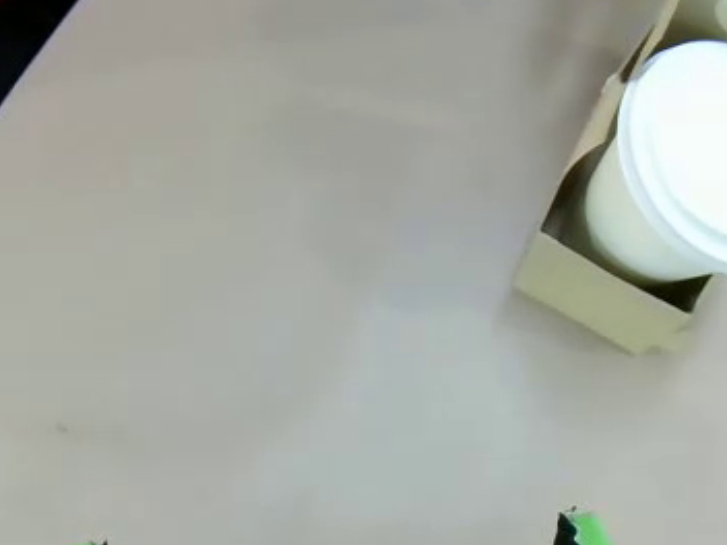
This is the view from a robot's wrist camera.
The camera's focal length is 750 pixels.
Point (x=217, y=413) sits 0.41m from the camera.
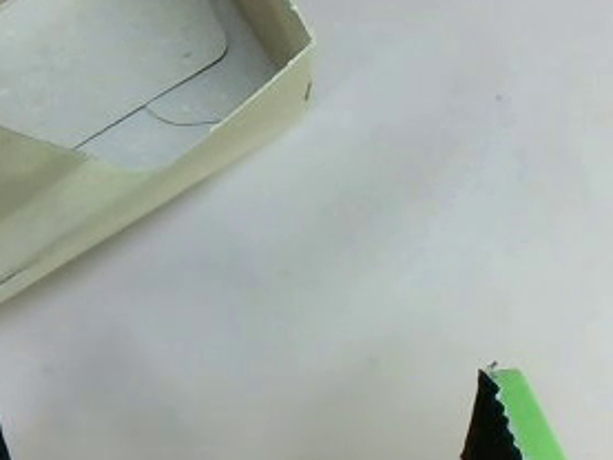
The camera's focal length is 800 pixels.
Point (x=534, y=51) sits 0.24m from the camera.
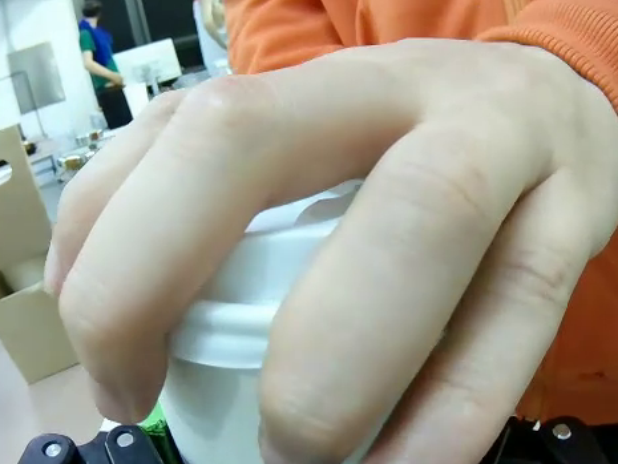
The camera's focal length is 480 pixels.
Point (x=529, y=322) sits 0.08m from the camera.
